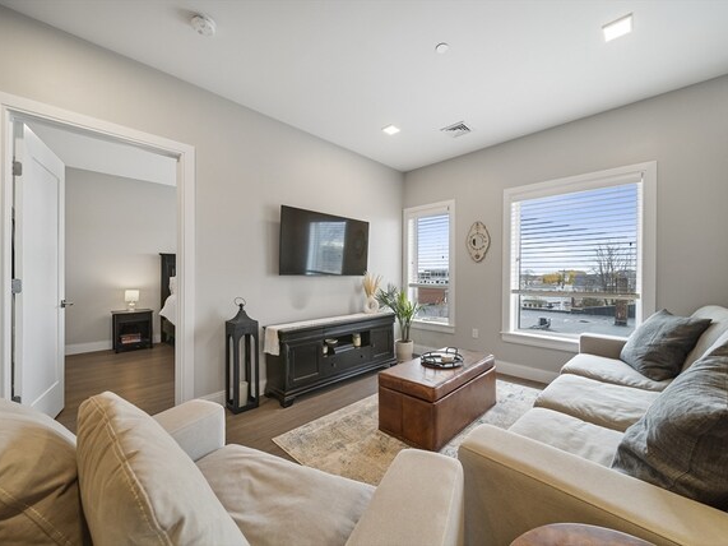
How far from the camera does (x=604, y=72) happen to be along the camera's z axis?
2288 millimetres

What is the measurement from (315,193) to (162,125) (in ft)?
4.90

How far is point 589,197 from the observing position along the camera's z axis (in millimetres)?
3002

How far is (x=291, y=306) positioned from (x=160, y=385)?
1.55 m

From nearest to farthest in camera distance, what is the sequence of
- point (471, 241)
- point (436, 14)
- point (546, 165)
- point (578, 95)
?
point (436, 14) → point (578, 95) → point (546, 165) → point (471, 241)

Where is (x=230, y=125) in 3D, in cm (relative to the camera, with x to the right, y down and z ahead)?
(-121, -135, 291)

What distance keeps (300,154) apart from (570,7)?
2559 millimetres

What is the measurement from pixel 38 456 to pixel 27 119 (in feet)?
8.04

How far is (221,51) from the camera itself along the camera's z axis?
2.28 meters

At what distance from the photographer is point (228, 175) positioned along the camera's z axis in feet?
9.53

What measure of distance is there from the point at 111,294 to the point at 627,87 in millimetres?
6954

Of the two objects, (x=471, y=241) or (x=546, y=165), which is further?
(x=471, y=241)

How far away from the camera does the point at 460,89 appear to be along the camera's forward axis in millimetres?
2594

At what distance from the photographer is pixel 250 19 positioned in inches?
78.3

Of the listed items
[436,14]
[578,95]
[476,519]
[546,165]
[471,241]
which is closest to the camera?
[476,519]

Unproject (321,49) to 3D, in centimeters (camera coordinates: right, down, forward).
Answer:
(-29, -158, 220)

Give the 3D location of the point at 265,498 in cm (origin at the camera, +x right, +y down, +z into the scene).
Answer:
(-31, 73, 102)

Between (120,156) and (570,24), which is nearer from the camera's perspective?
(570,24)

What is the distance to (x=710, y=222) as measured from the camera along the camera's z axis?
2.35 metres

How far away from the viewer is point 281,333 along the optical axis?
287 cm

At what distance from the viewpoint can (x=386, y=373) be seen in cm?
222

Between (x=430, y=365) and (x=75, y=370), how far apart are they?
426cm

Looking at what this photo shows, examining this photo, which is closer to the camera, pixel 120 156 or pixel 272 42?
pixel 272 42
